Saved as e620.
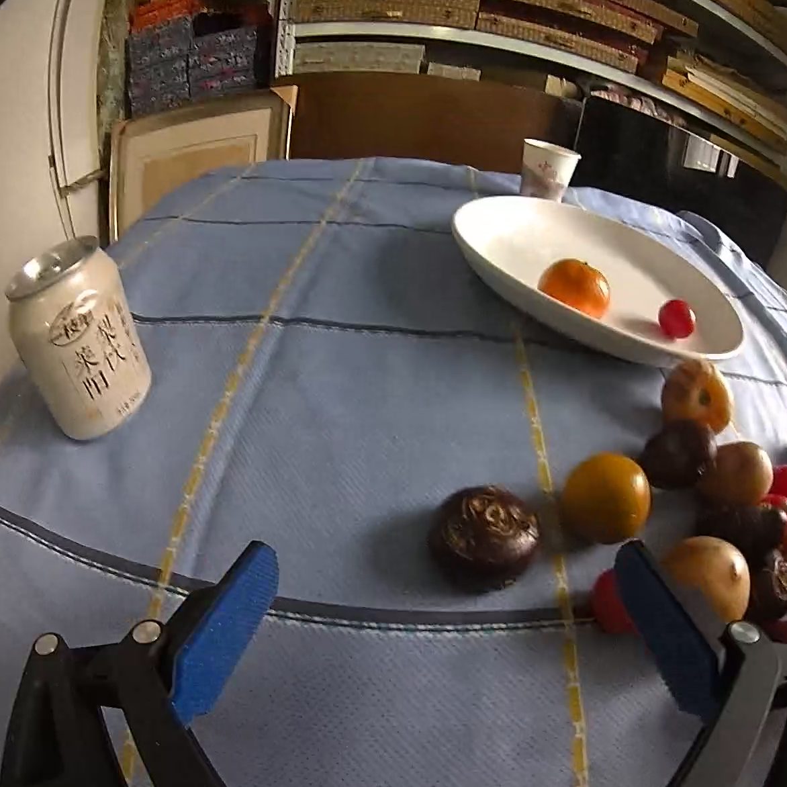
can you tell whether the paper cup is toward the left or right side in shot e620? Right
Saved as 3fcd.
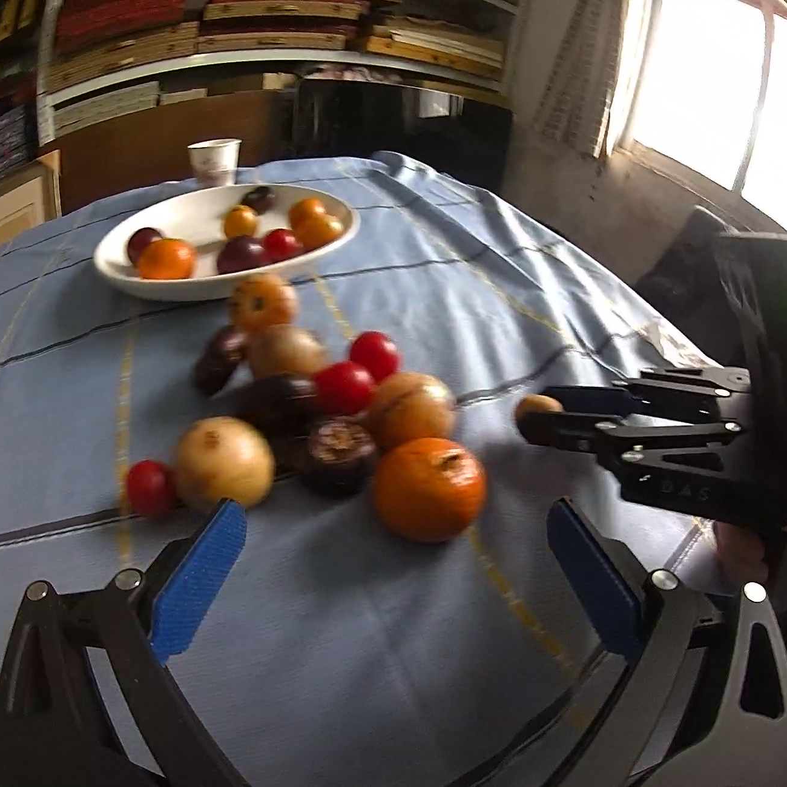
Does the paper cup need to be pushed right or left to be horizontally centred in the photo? Right
